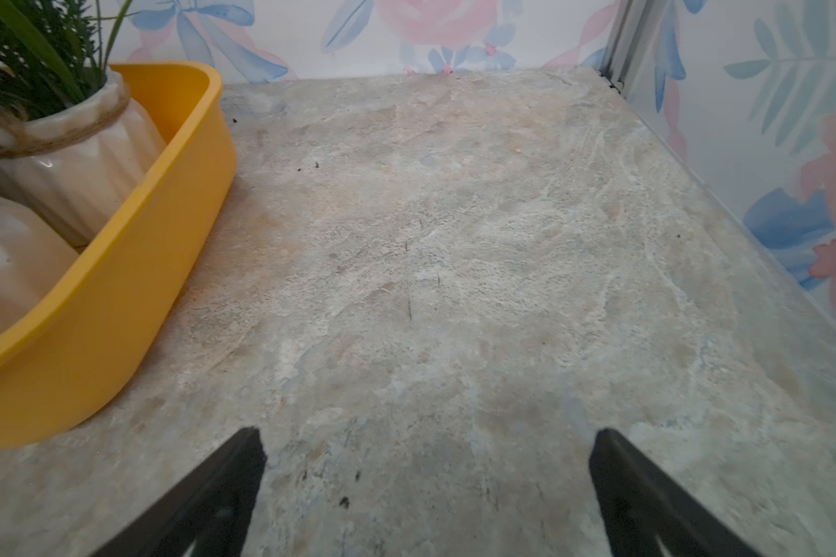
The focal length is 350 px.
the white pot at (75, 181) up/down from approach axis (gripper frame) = 3cm up.
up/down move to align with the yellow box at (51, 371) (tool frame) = 2cm down.
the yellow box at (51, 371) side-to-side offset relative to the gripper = 16cm to the left.
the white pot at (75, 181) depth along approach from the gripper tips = 15cm.
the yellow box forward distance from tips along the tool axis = 5cm.
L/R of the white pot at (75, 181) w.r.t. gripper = Left.
